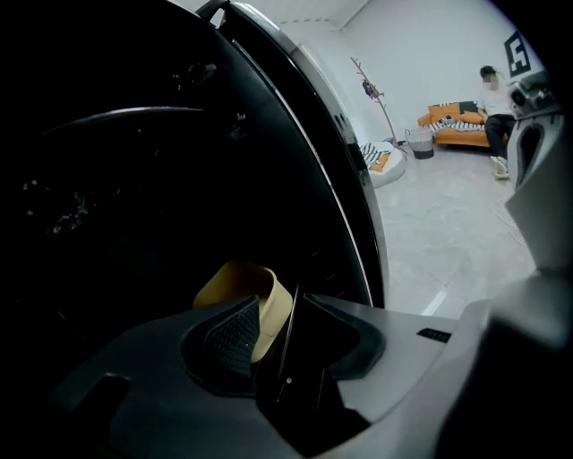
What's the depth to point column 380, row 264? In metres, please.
0.216 m

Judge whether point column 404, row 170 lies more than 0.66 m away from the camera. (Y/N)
Y

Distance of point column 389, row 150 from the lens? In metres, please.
1.464 m

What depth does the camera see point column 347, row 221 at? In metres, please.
0.180 m

